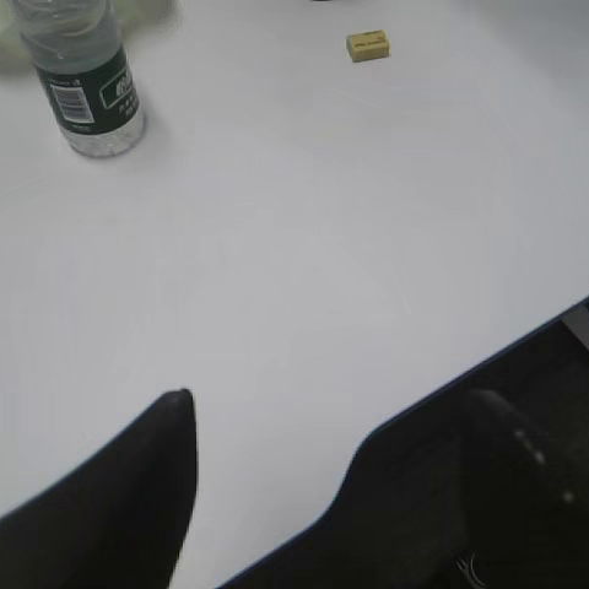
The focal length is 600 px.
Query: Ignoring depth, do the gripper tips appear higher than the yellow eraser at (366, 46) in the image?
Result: No.
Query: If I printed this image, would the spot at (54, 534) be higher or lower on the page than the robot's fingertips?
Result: The spot at (54, 534) is lower in the image.
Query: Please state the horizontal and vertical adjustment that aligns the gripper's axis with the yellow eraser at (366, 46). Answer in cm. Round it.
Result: Move 4 cm right and 7 cm up.
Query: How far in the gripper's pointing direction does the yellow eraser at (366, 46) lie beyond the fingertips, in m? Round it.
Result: About 0.43 m along the axis.
